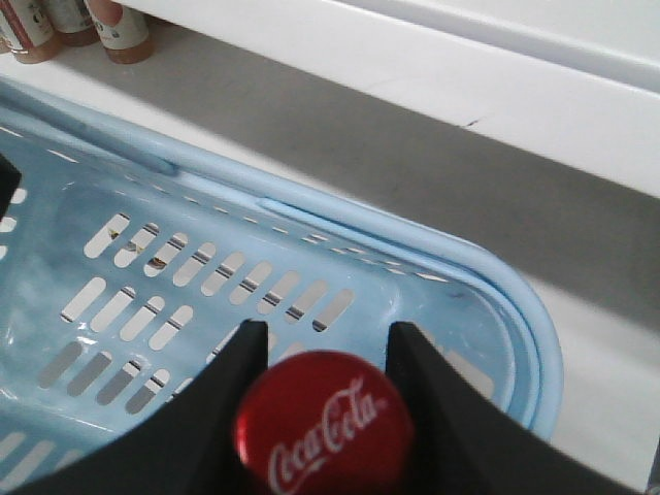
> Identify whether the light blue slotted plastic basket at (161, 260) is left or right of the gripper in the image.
left
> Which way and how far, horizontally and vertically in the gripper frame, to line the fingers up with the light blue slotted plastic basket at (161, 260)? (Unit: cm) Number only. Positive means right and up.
(-11.5, -7.3)
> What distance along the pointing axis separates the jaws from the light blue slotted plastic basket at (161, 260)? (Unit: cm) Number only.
21.8
